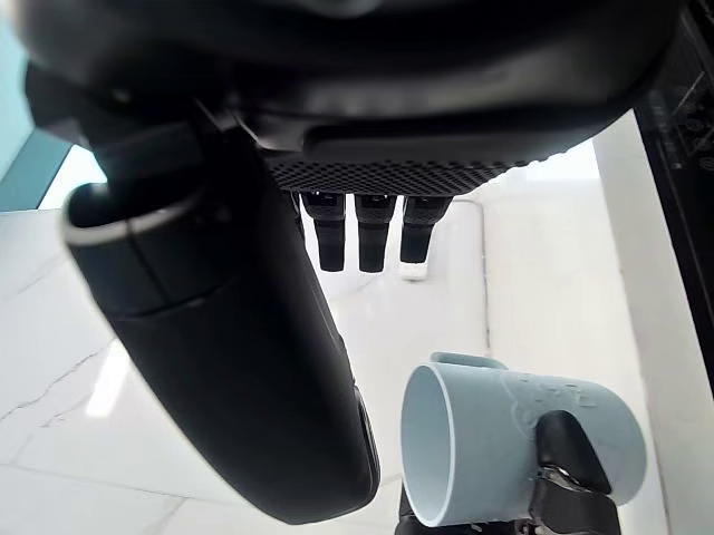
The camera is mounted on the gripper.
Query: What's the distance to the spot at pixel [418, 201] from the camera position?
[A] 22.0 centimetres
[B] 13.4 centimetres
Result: [B]
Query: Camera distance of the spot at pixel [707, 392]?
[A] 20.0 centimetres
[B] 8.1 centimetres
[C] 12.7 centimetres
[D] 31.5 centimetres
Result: [A]
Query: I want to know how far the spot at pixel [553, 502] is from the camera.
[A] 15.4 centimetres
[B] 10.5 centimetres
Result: [A]
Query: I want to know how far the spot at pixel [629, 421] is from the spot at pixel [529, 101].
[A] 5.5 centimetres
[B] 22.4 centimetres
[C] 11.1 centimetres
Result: [B]
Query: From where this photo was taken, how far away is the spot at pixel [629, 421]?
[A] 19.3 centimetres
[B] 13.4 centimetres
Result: [A]
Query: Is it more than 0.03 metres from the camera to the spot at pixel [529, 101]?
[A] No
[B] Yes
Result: [B]
